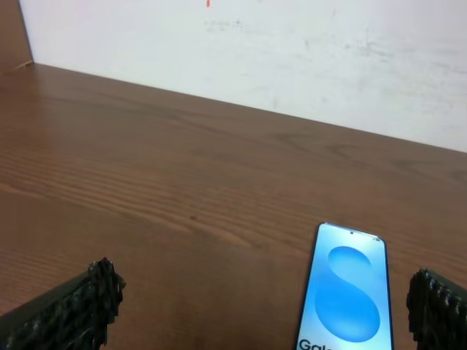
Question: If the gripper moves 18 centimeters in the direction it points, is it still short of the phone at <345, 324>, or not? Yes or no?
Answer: no

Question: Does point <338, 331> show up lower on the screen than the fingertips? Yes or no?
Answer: Yes.

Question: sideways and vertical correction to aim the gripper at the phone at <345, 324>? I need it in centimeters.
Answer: Needs 6.6 centimeters to the right and 14.6 centimeters down to point at the phone at <345, 324>.

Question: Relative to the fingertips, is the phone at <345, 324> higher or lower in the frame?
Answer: The phone at <345, 324> is lower in the frame.

